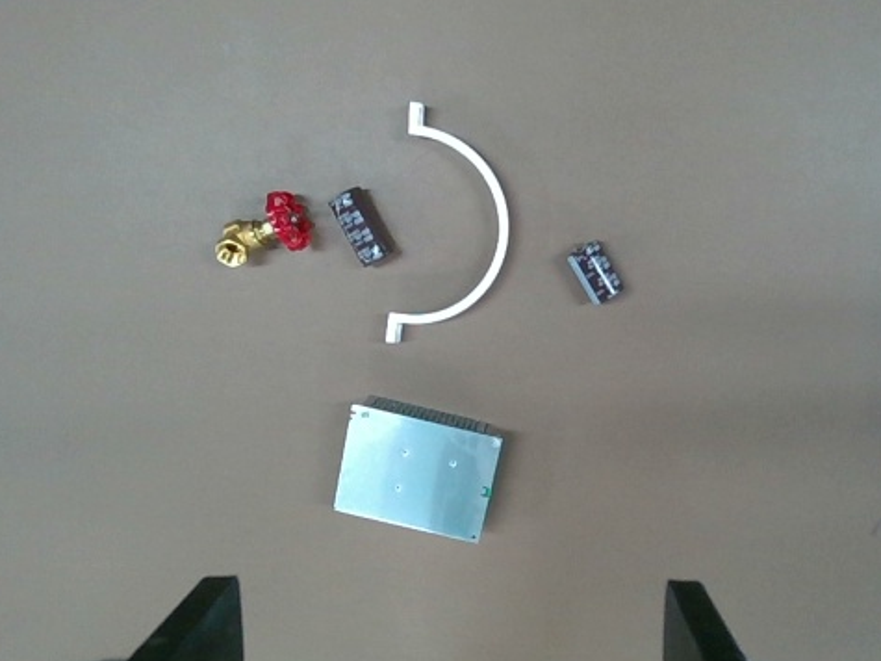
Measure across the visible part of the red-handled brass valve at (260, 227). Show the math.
Actual span ≈ 7.4 cm
Opposite edges: (221, 238), (307, 215)
Span in pixels = √((307 - 221)² + (238 - 215)²) = 89 px
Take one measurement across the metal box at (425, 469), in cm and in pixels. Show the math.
Actual span ≈ 13.2 cm
Opposite edges: (343, 450), (493, 485)
Span in pixels = √((493 - 343)² + (485 - 450)²) = 154 px
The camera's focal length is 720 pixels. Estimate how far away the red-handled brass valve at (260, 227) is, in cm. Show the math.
Depth = focal length · actual span / span in pixels = 720 · 7.4 / 89 = 59.9 cm
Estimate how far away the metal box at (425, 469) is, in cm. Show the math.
Depth = focal length · actual span / span in pixels = 720 · 13.2 / 154 = 61.7 cm
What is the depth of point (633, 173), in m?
0.597
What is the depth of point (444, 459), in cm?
61.1
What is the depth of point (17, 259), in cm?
63.8
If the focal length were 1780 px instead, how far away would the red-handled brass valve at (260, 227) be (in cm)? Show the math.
Depth = focal length · actual span / span in pixels = 1780 · 7.4 / 89 = 148.0 cm
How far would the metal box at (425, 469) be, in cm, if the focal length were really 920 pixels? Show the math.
Depth = focal length · actual span / span in pixels = 920 · 13.2 / 154 = 78.9 cm
